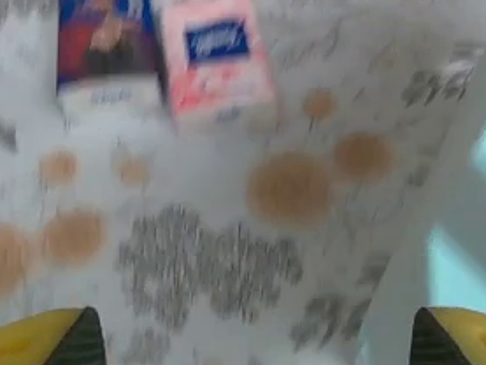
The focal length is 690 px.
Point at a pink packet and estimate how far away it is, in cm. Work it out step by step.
Pixel: (216, 60)
Edge pixels: (167, 66), (266, 52)
Apparent size = sqrt((266 - 167)**2 + (66 - 52)**2) = 100 px
Physical size ~ 5.1 cm
Distance from the camera = focal length * physical size / apparent size = 690 * 5.1 / 100 = 35.2 cm
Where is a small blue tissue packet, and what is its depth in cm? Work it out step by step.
Pixel: (107, 57)
Edge pixels: (58, 48), (156, 44)
Apparent size = sqrt((156 - 58)**2 + (48 - 44)**2) = 98 px
Physical size ~ 5.2 cm
Distance from the camera = focal length * physical size / apparent size = 690 * 5.2 / 98 = 36.6 cm
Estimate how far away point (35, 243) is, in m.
0.322
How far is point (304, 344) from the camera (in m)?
0.293
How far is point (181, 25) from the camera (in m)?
0.365
